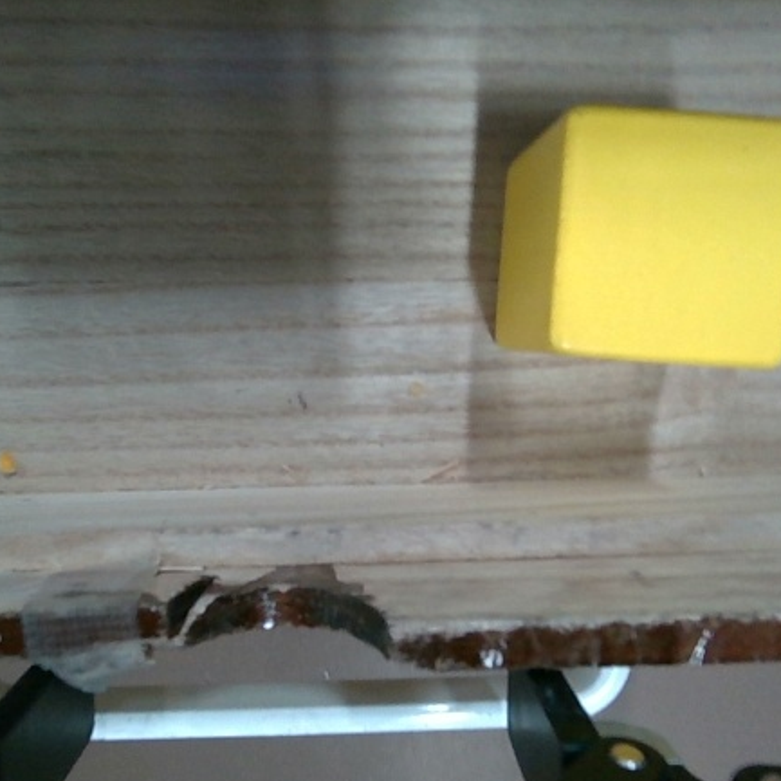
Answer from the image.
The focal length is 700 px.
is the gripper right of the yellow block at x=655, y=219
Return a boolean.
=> False
